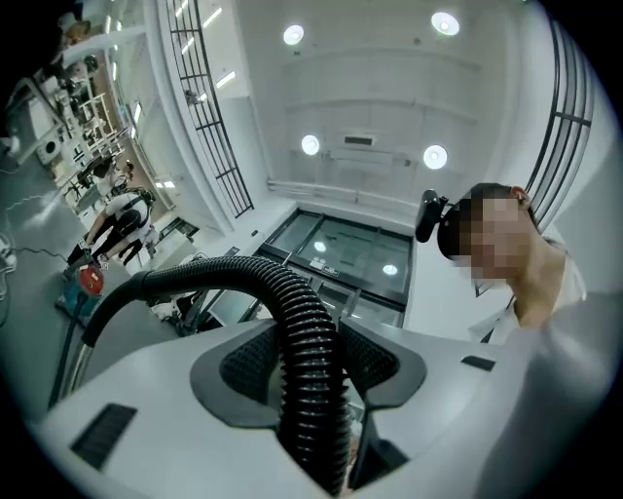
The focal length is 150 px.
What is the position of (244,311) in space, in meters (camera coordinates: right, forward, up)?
(-1.327, 2.729, -1.323)

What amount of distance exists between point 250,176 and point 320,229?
9.103 ft

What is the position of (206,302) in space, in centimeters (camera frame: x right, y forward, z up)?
(-223.4, 271.3, -121.7)

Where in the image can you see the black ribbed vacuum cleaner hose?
[293,293]

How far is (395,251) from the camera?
3.290 metres

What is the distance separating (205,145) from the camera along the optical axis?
2676 mm

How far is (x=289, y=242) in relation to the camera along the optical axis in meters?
4.022

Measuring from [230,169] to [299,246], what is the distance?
288.3 cm

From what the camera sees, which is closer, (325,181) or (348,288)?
(348,288)

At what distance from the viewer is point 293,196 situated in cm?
482.7

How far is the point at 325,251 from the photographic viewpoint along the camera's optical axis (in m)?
3.597

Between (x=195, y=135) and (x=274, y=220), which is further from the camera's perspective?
(x=274, y=220)

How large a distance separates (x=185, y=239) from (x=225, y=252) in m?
1.309

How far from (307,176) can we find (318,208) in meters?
1.420

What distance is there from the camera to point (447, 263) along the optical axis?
237.2 centimetres

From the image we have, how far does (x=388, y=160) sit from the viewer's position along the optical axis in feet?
10.171

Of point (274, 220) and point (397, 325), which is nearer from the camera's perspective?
point (397, 325)

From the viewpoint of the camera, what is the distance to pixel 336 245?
370.2 cm
